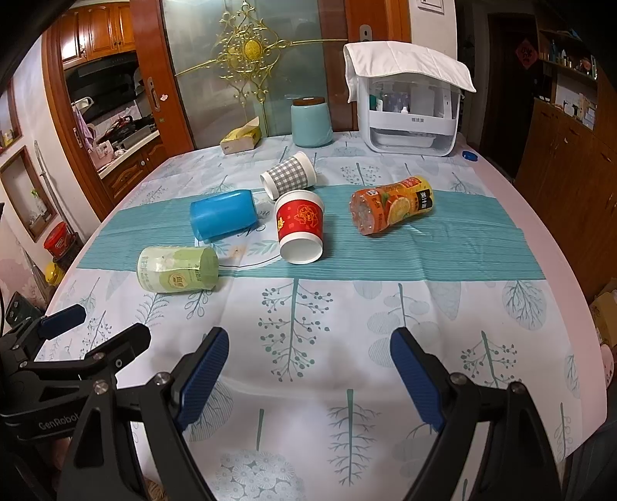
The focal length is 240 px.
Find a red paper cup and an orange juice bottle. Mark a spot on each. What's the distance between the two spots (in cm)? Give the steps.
Red paper cup: pixel (299, 209), depth ≈ 28.6 cm
Orange juice bottle: pixel (378, 207), depth ≈ 28.9 cm
Offset across the image ≈ 10.1 cm
Depth offset = 28.9 − 28.6 = 0.3 cm
Total distance = √(offset across the image² + depth offset²) = √(10.1² + 0.3²) = 10.1 cm
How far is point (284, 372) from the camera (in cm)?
21.5
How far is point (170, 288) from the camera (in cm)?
26.3
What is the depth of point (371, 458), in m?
0.15
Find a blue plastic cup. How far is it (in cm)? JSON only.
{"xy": [221, 214], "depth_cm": 32.8}
